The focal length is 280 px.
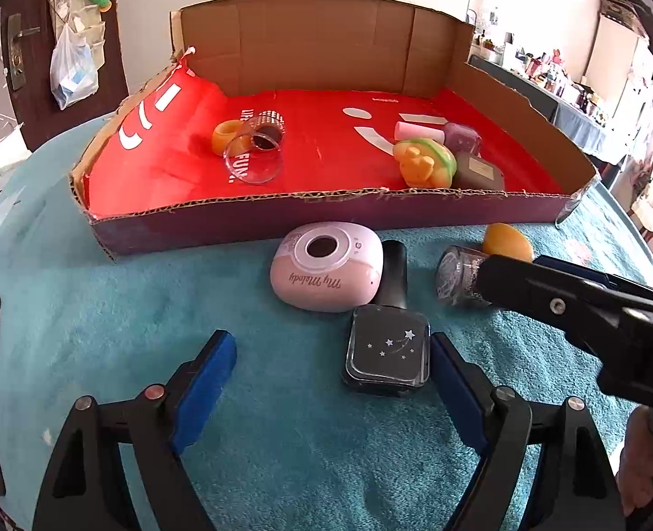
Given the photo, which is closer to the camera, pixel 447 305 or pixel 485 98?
pixel 447 305

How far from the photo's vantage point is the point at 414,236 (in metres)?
0.16

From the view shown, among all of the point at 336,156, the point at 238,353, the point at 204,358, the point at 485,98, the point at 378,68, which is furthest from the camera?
the point at 378,68

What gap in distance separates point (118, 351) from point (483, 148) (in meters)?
0.35

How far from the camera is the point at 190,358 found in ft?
0.36

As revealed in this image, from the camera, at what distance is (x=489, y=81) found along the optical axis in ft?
0.75

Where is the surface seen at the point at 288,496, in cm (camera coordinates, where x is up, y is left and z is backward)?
(-8.9, 1.5, -7.9)

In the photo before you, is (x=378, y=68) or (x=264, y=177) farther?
(x=378, y=68)

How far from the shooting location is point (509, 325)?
130 millimetres

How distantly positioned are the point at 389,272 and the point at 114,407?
127 mm

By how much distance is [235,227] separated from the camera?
0.13 metres

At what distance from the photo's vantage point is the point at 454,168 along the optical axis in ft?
0.57

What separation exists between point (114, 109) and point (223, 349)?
4.551ft

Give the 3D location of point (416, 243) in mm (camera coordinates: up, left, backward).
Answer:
(13, -54, -161)

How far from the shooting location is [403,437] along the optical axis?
96 mm

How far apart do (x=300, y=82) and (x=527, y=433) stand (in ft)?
1.25

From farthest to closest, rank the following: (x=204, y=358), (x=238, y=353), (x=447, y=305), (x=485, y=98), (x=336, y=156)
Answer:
1. (x=485, y=98)
2. (x=336, y=156)
3. (x=447, y=305)
4. (x=238, y=353)
5. (x=204, y=358)

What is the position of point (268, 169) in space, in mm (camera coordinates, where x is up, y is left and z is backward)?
(69, 42, -189)

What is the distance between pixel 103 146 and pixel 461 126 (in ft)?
0.89

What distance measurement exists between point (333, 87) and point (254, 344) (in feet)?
1.08

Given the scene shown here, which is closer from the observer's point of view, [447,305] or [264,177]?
[447,305]

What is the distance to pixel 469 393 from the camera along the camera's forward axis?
0.07 m

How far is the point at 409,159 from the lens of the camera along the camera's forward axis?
16.7 cm
